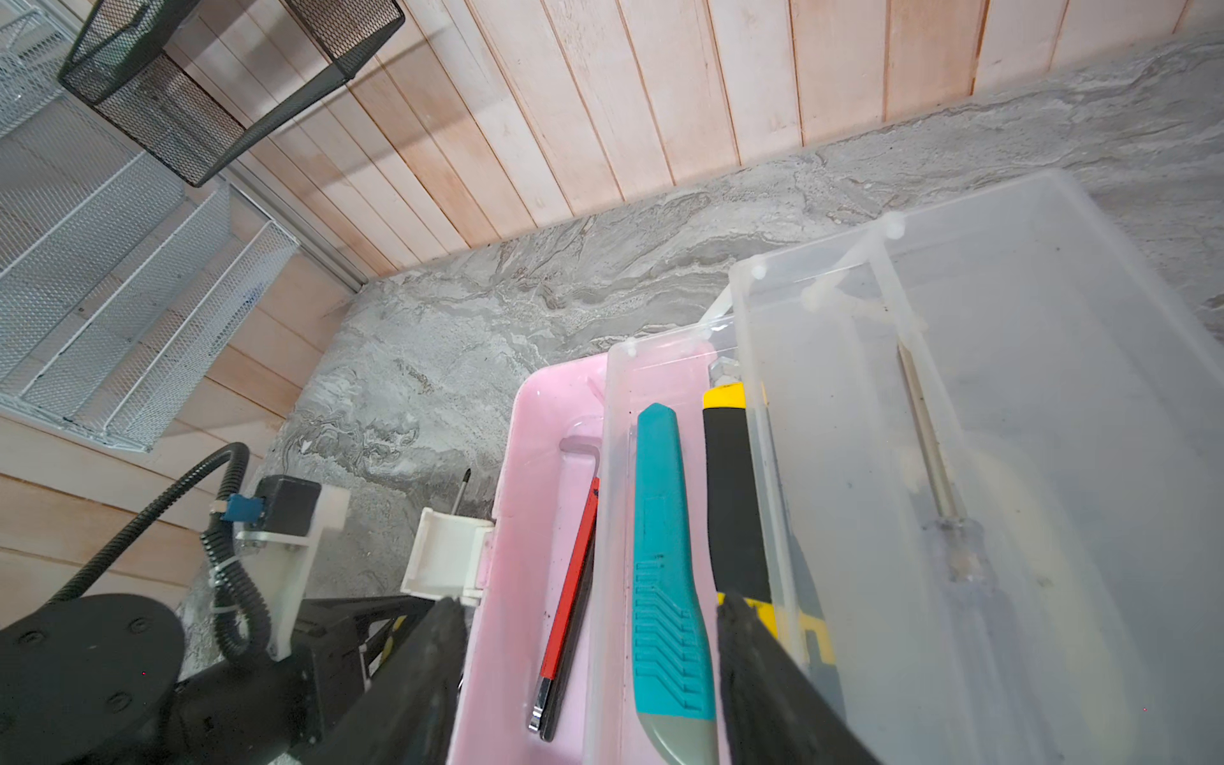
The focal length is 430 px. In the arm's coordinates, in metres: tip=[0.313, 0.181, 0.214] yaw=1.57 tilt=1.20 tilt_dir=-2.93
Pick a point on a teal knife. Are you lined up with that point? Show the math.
Teal knife: pixel (663, 531)
Going straight down, the gripper lands at: (709, 672)
Error right in the picture ≈ -0.012 m
Error up in the picture ≈ 0.055 m
Picture right, in the arm's axes = (cos(yaw), sin(yaw)) = (cos(1.57), sin(1.57)) = (0.001, 1.000)
Picture up, in the arm's axes = (-sin(yaw), cos(yaw)) = (-1.000, 0.001)
Move = error right × picture right + error up × picture up = -0.012 × (0.001, 1.000) + 0.055 × (-1.000, 0.001) = (-0.055, -0.012) m
Goal = tip + move = (0.313, 0.181) + (-0.055, -0.012) = (0.258, 0.169) m
Distance to move = √((-0.055)² + (-0.012)²) = 0.056 m
Lined up (within 0.02 m)? 0.056 ≥ 0.02, so no
